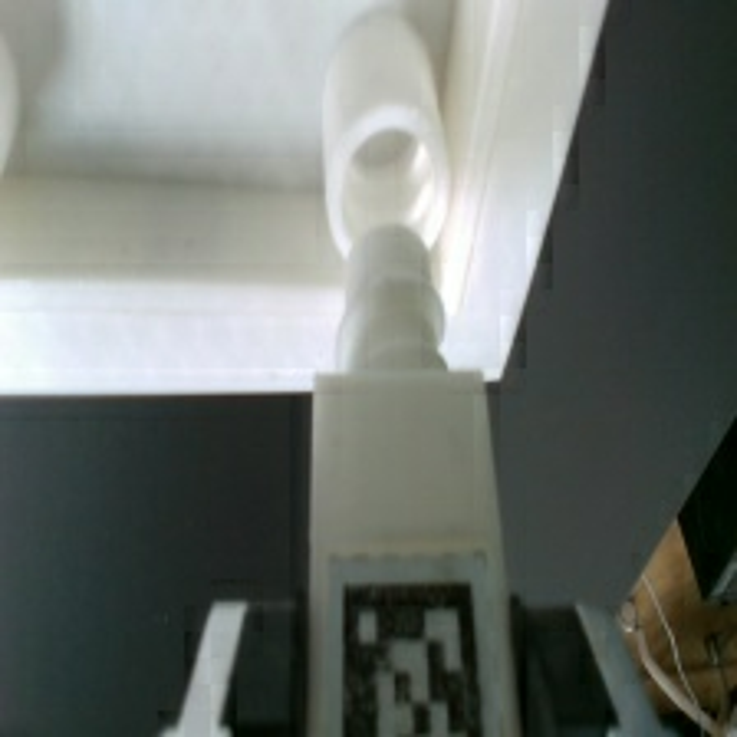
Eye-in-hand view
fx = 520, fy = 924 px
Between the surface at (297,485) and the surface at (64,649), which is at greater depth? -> The surface at (64,649).
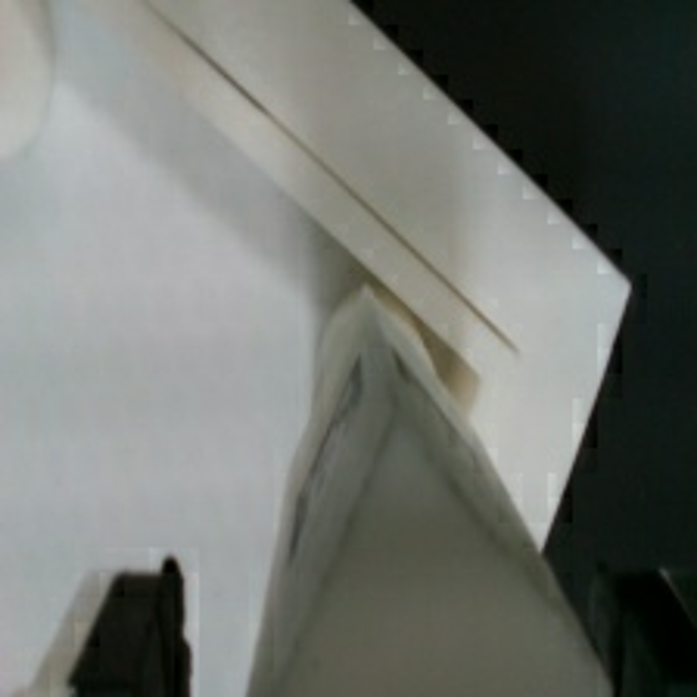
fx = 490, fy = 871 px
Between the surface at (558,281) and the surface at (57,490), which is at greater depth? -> The surface at (57,490).
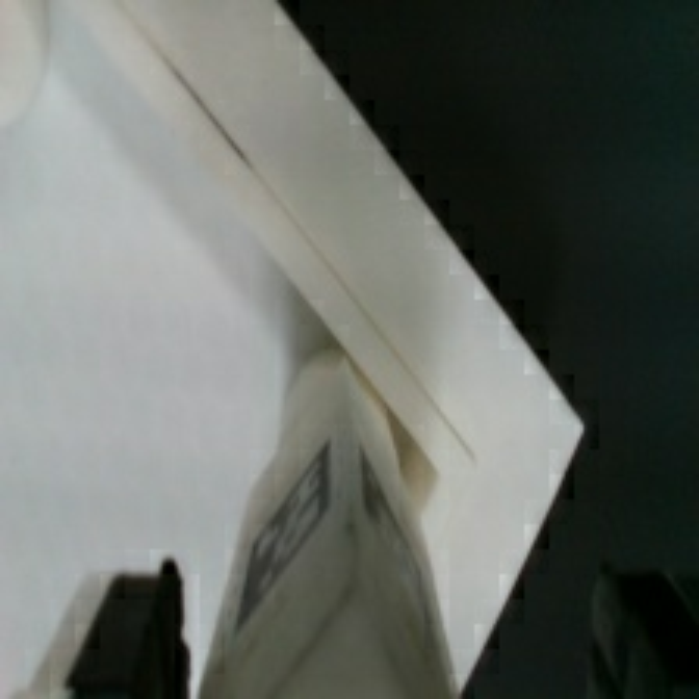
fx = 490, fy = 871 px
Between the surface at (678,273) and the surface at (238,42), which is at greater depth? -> The surface at (678,273).
